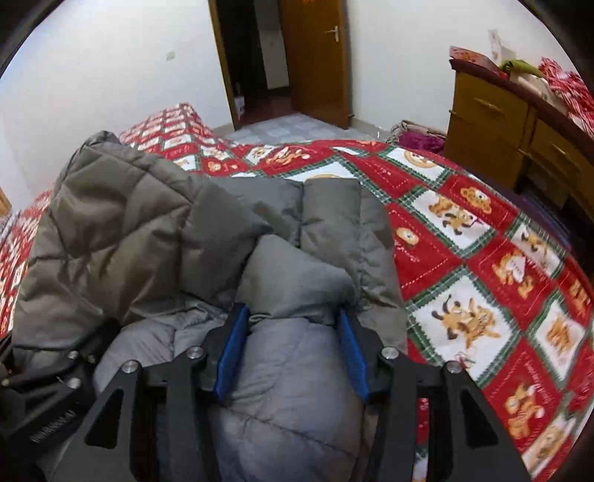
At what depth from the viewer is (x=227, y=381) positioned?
6.9 cm

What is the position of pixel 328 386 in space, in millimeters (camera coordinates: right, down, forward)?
(14, 49, 72)

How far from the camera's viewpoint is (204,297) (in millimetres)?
117

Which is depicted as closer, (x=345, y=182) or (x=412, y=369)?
(x=412, y=369)

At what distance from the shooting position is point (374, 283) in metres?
0.113

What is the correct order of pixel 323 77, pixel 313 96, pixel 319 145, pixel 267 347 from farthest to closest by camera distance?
pixel 313 96
pixel 323 77
pixel 319 145
pixel 267 347

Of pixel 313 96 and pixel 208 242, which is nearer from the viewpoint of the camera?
pixel 208 242

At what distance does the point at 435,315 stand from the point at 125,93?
2486 mm

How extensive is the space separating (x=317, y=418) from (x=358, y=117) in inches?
86.01

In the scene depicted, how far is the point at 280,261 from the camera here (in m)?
0.114

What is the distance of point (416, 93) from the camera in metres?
1.049

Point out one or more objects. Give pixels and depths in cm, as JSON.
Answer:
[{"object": "red teddy-bear bedspread", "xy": [483, 260], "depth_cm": 15.9}, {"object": "grey puffer jacket", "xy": [156, 230], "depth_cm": 9.9}]

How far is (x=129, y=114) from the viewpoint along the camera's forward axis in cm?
142.7

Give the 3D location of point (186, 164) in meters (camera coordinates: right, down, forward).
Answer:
(-0.192, -0.164, 0.369)

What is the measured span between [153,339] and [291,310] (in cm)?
7.3

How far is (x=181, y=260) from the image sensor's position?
0.108m

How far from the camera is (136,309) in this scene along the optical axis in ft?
0.350

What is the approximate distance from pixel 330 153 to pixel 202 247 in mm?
235
